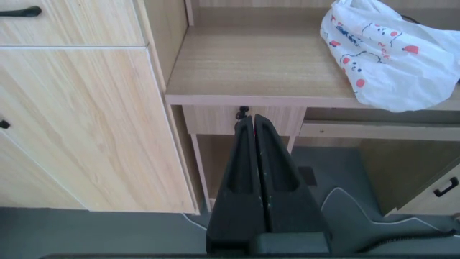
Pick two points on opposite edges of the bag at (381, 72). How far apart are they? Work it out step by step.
True size ≈ 18.3 cm
Edge pixels: (369, 104), (402, 19)
Apparent size = √((402 - 369)² + (104 - 19)²) = 91 px
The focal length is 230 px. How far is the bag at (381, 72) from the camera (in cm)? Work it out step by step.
Depth = focal length × true size / apparent size = 230 × 18.3 / 91 = 46.3 cm
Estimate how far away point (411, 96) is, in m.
0.47
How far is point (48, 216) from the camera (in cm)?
103.5
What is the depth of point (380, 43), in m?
0.49
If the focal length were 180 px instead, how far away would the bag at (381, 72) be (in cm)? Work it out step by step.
Depth = focal length × true size / apparent size = 180 × 18.3 / 91 = 36.2 cm
